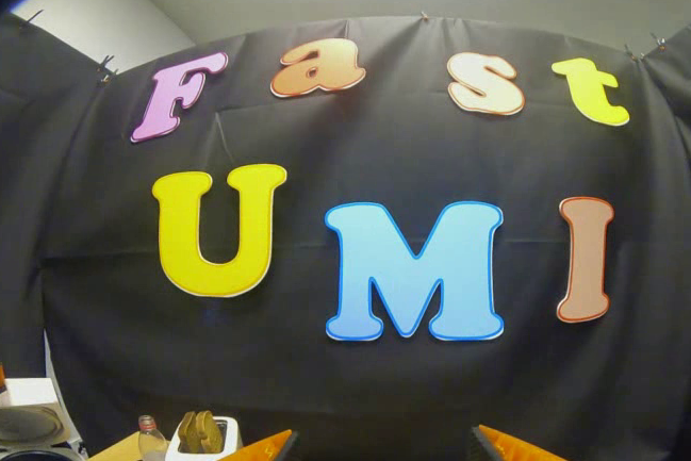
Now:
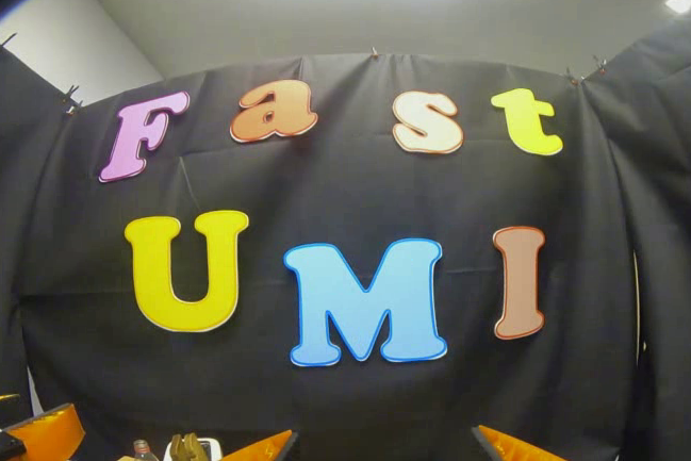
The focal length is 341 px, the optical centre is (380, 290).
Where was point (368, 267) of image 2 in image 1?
[420, 231]
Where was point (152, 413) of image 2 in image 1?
[170, 386]
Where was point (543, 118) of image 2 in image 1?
[607, 89]
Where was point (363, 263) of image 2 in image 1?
[414, 226]
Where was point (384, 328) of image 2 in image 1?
[435, 300]
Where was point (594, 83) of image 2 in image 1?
[655, 59]
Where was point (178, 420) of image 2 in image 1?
[197, 394]
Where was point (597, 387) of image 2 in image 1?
[658, 383]
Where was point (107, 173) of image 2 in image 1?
[138, 132]
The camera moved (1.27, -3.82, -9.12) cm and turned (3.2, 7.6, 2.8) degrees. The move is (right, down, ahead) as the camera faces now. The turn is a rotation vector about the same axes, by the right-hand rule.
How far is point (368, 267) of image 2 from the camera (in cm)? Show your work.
Match in image 1: (420, 231)
Lens distortion: too large to triangulate
Depth by eye ~ 77.1 cm
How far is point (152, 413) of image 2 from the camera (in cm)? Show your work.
Match in image 1: (170, 386)
Lens distortion: too large to triangulate
Depth by eye ~ 68.3 cm
